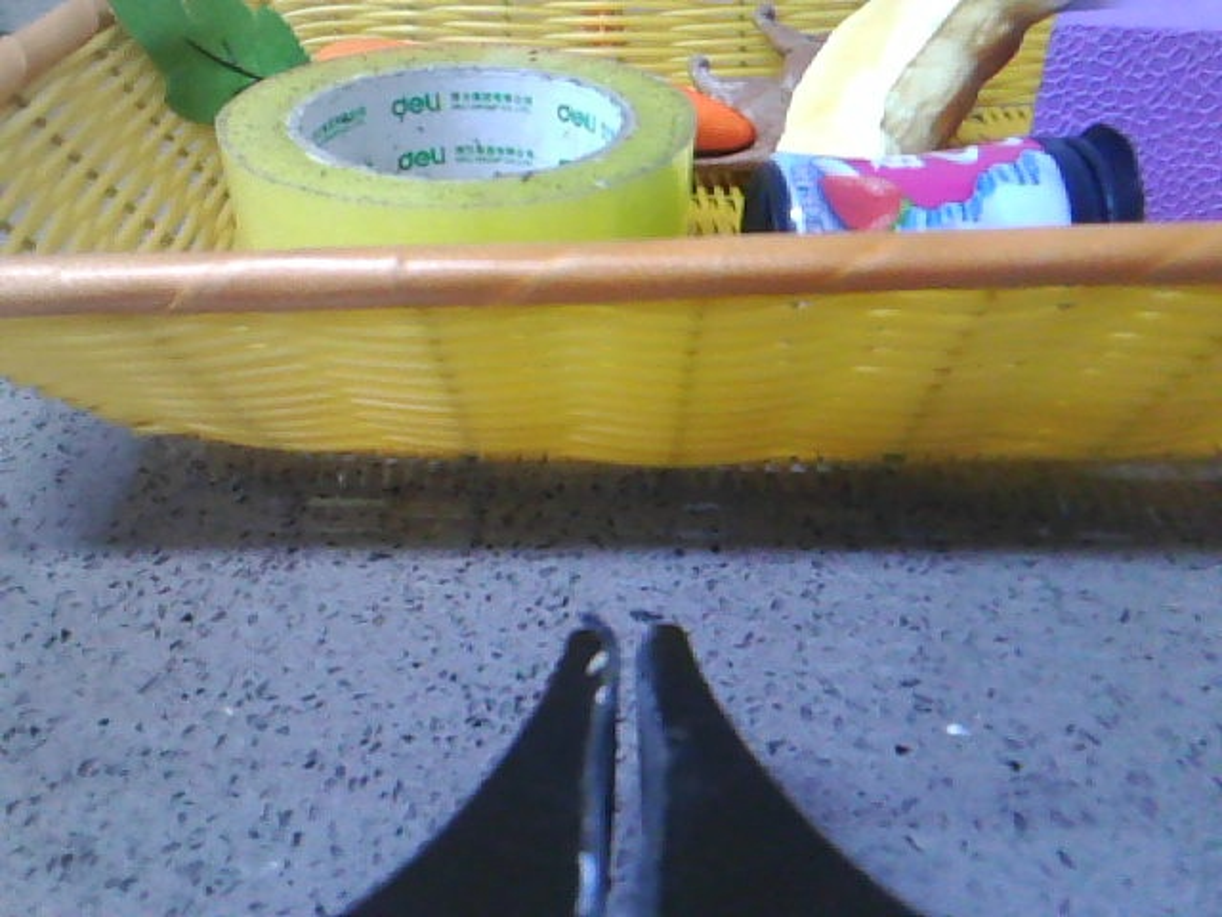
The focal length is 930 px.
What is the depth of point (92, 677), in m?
0.164
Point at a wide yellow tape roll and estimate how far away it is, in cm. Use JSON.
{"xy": [440, 142], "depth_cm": 26.7}
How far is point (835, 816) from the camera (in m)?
0.145
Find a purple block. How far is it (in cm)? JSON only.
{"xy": [1135, 65], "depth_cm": 25.1}
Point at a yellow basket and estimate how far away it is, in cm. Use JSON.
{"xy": [711, 348], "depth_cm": 15.4}
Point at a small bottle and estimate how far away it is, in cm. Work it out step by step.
Pixel: (1012, 182)
Endpoints: (745, 197), (1139, 171)
Span in pixels = √((1139 − 745)² + (197 − 171)²) = 395 px
Actual span ≈ 8.4 cm
Distance from the camera = focal length × actual span ÷ span in pixels = 930 × 8.4 ÷ 395 = 19.8 cm
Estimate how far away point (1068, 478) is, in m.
0.207
